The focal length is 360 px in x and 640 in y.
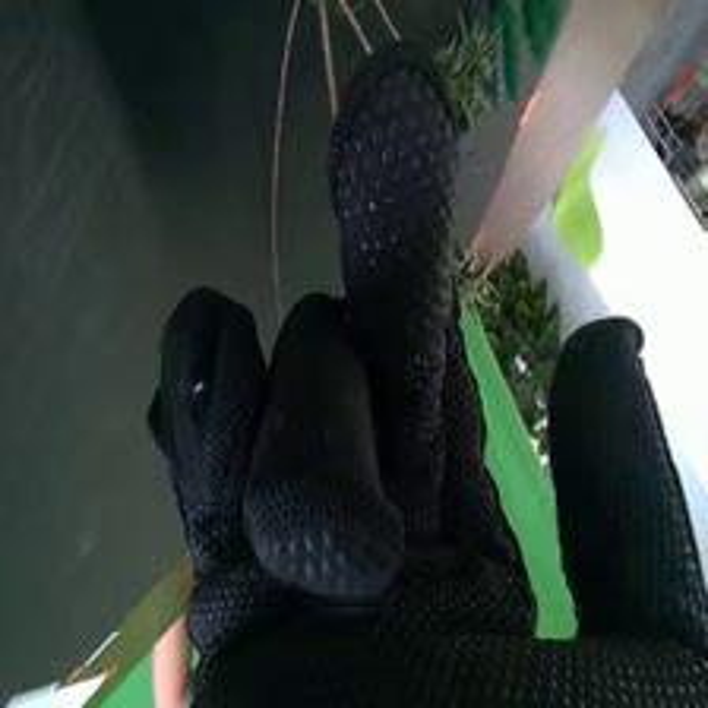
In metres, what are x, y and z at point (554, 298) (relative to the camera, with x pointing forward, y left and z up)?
(2.300, -1.277, 0.191)

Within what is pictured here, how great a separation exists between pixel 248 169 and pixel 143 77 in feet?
0.132

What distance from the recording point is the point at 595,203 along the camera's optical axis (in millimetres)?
2138

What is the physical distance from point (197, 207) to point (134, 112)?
30 millimetres

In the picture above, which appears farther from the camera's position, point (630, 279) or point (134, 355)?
point (630, 279)

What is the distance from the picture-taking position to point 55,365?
11.6 centimetres

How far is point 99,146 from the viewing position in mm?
91

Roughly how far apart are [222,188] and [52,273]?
1.97 inches

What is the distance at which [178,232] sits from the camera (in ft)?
0.396

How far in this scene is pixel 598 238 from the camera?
2161 mm

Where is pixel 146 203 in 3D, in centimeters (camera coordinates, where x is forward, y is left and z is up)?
(10.8, 6.4, 2.5)

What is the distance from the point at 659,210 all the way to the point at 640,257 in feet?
0.544

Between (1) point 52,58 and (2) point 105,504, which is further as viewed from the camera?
(2) point 105,504

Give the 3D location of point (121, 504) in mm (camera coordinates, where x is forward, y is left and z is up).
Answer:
(185, 123, -45)

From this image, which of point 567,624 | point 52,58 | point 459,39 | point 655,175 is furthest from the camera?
point 655,175

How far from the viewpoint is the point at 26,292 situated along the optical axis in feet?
0.321

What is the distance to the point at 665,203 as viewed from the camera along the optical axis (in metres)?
1.977

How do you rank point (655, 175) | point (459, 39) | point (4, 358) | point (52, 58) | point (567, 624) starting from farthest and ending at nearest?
point (655, 175)
point (567, 624)
point (459, 39)
point (4, 358)
point (52, 58)

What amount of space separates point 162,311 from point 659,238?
2623mm

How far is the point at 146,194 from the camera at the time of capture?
0.106 metres

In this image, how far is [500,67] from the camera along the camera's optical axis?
183mm

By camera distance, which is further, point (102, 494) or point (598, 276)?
point (598, 276)

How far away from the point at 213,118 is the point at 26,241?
0.050 meters
